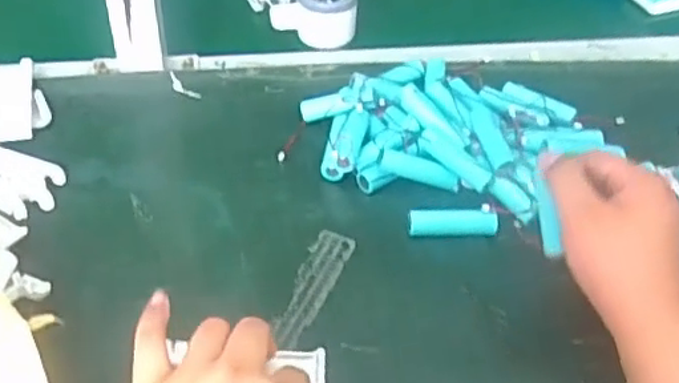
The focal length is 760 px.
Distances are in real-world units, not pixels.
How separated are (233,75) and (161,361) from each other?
0.339 meters

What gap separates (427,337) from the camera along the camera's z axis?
51.7 cm

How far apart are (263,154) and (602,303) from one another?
11.56 inches

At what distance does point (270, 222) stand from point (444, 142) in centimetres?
15.5

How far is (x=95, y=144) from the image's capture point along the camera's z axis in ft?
2.095

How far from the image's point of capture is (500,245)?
0.582m

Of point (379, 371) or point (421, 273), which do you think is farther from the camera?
point (421, 273)

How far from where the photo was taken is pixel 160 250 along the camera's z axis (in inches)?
22.40

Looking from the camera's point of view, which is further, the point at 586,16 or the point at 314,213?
the point at 586,16

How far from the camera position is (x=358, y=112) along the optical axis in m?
0.641

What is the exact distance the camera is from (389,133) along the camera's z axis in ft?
2.056

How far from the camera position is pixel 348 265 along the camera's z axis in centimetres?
56.4

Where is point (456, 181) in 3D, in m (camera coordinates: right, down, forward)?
(0.092, -0.008, 0.607)

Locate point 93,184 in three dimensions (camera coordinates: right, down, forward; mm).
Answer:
(-199, -6, 609)

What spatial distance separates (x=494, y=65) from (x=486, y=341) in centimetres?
30.0

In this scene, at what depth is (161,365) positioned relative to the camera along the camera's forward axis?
16.42 inches

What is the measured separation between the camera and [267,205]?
60.5 centimetres

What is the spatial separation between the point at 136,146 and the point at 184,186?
0.207ft

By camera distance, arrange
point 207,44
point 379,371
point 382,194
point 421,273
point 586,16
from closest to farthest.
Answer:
point 379,371 < point 421,273 < point 382,194 < point 586,16 < point 207,44

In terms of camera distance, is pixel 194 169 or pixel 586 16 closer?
pixel 194 169

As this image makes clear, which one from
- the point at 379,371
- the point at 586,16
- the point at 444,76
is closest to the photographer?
the point at 379,371

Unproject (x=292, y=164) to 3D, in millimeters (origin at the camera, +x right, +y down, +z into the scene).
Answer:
(-39, -23, 631)

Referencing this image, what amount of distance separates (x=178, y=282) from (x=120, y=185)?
11.4 centimetres
